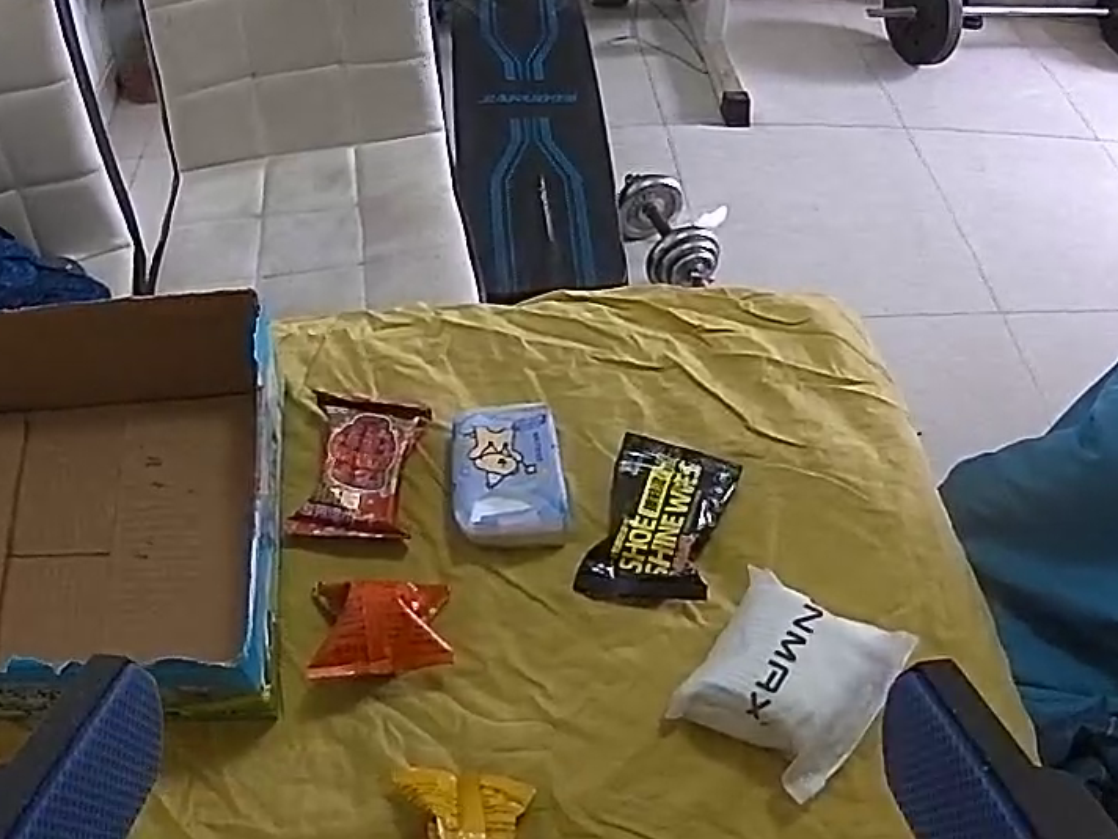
Q1. Tap the light blue pack seen at (504, 450) on its left side, camera view. Does the light blue pack seen at (504, 450) end up farther or closer, relative to the white pillow pack seen at (792, 677)?
A1. closer

Q2. Which way would a fan aimed from the white pillow pack seen at (792, 677) at the light blue pack seen at (504, 450) push the air, left or right as seen by the camera?
A2. left

